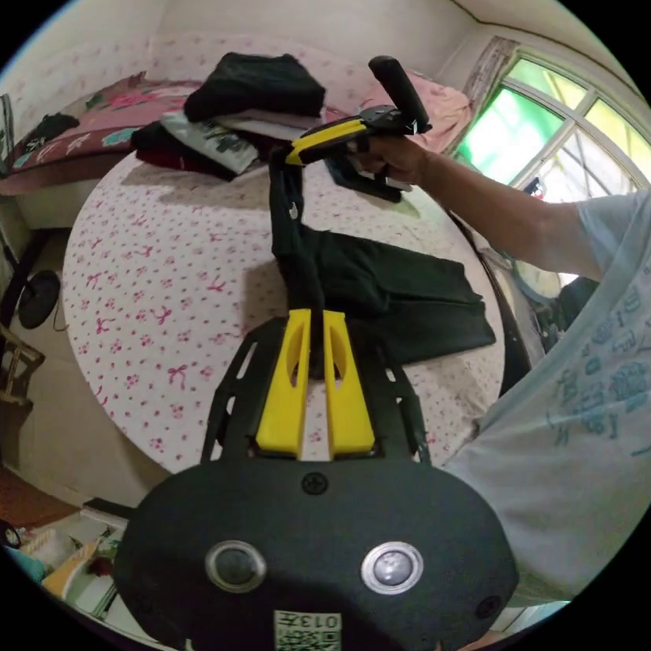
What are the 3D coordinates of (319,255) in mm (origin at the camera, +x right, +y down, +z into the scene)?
(-13, -145, 437)

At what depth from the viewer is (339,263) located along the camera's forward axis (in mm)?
457

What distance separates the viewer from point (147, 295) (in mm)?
275

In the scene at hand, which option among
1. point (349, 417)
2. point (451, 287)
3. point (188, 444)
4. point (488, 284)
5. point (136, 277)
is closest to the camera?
point (349, 417)

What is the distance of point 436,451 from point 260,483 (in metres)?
0.438

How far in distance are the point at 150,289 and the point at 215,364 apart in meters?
0.169

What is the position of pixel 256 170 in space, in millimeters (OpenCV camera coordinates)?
(-196, -444, 514)

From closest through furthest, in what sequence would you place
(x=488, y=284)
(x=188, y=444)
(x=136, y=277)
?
(x=188, y=444), (x=136, y=277), (x=488, y=284)

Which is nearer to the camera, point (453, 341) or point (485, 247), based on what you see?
point (453, 341)

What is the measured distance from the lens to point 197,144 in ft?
1.114

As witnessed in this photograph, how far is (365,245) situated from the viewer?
50.7cm

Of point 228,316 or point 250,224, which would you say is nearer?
point 228,316

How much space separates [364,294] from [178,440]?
0.401 metres

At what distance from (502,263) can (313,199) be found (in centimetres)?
104.0

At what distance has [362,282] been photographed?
45.1 cm

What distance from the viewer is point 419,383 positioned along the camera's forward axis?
40.9 centimetres

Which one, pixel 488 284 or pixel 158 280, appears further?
pixel 488 284

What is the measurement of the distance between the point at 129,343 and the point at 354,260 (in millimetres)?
456

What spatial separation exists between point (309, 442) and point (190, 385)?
7.19 inches

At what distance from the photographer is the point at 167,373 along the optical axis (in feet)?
0.818

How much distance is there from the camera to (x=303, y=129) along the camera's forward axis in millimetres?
416

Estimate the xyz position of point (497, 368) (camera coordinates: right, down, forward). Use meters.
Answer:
(0.538, 0.140, 0.556)

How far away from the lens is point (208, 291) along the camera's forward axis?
0.322 metres
